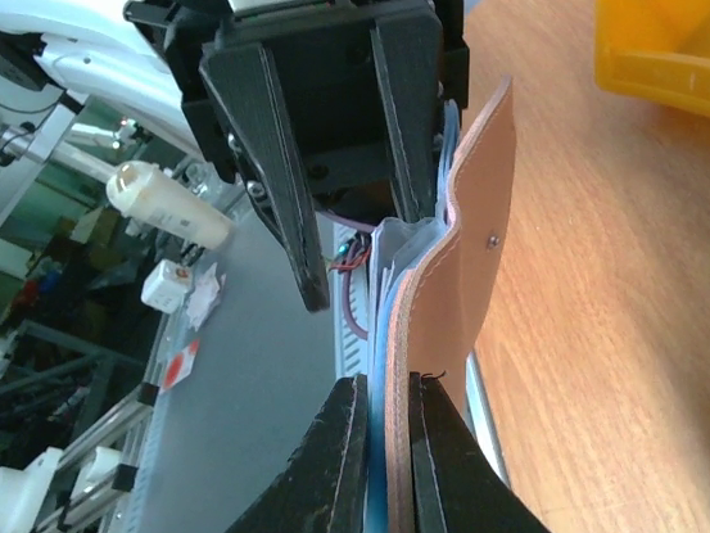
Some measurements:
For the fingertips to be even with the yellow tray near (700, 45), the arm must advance 270 mm.
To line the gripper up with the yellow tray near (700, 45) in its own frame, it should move 200 mm right and 36 mm up.
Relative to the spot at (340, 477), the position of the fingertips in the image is higher.
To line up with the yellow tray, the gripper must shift right.
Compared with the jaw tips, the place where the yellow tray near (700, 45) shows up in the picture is higher.
